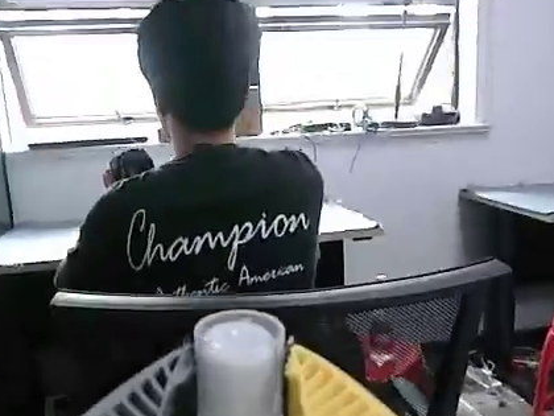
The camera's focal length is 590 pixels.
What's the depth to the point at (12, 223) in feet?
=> 7.0 ft.
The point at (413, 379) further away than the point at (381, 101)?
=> No.
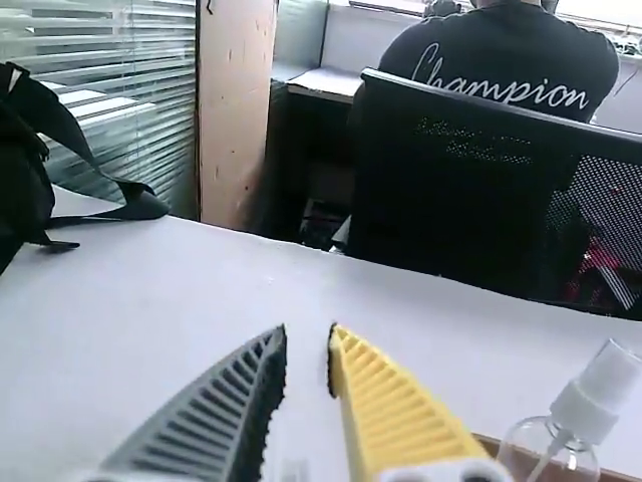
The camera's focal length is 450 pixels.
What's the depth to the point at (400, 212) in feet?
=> 2.0 ft.
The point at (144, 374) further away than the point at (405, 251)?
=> No.
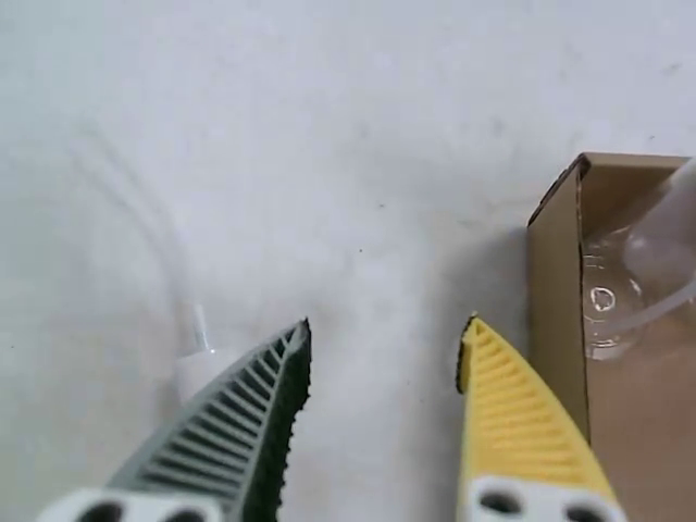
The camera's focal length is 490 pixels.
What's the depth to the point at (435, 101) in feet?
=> 0.7 ft.
